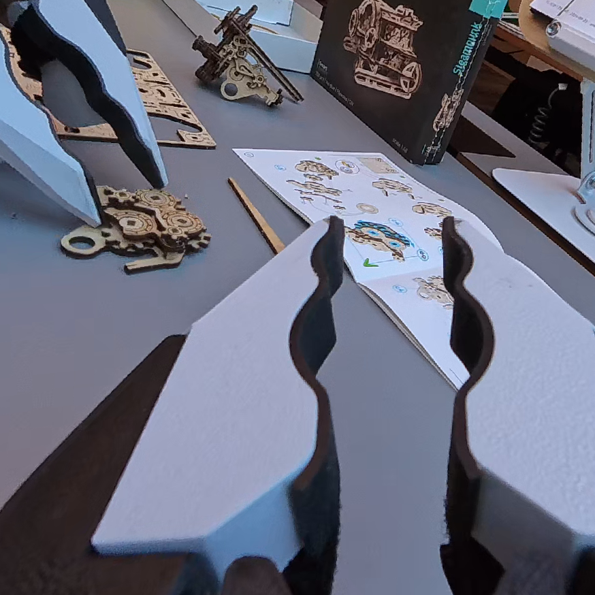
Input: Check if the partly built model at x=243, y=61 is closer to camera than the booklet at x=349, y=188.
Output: no
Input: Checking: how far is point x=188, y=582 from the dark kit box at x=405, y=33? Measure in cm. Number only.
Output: 47.3
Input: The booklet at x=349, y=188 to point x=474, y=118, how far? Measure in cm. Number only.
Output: 36.2
